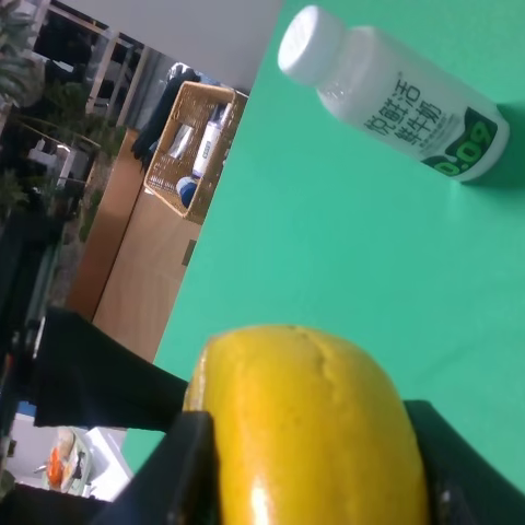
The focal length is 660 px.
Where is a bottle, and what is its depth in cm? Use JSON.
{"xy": [375, 84], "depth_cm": 36.4}
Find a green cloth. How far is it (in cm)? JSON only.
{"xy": [489, 294], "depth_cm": 38.9}
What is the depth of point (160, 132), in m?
1.623
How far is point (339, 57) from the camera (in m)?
0.359
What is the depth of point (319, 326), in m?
0.519
